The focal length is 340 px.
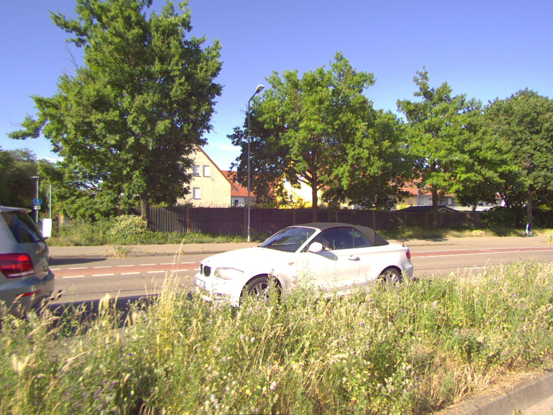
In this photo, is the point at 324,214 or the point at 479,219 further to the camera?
the point at 479,219

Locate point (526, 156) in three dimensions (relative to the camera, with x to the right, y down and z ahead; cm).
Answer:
(2256, -446, 3214)

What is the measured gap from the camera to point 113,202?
1907 centimetres

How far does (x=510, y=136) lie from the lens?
31.7 meters

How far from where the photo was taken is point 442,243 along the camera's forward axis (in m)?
22.3

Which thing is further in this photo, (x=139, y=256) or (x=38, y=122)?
(x=38, y=122)

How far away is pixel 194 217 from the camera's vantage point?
21.4 meters

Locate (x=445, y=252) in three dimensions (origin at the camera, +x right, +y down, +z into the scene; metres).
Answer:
(7.77, 1.99, 16.16)

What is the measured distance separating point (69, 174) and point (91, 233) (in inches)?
208

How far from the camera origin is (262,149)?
20.2 meters

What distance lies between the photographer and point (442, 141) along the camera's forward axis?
25188mm

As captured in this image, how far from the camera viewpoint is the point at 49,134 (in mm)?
14849

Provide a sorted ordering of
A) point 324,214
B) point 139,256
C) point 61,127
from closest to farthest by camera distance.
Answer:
point 139,256
point 61,127
point 324,214

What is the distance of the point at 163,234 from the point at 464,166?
2152 centimetres

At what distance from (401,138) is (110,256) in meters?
20.2

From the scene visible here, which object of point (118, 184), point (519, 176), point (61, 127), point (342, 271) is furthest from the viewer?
point (519, 176)

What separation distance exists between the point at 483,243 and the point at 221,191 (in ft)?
98.3

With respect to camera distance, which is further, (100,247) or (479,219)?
(479,219)

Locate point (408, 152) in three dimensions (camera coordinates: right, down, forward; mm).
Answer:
(10200, -4088, 27077)

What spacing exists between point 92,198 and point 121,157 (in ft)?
14.0

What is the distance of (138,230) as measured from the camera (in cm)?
1790

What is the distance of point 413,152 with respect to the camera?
26198mm

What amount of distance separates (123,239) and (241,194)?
202 feet
